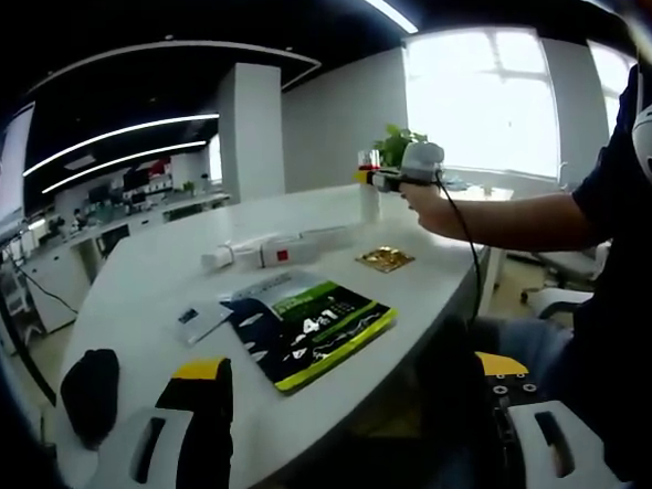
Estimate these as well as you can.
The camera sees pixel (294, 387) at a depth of 13 cm.
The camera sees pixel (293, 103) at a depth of 346 cm.
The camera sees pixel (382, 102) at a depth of 240 cm.
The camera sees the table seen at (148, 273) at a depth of 34 cm.
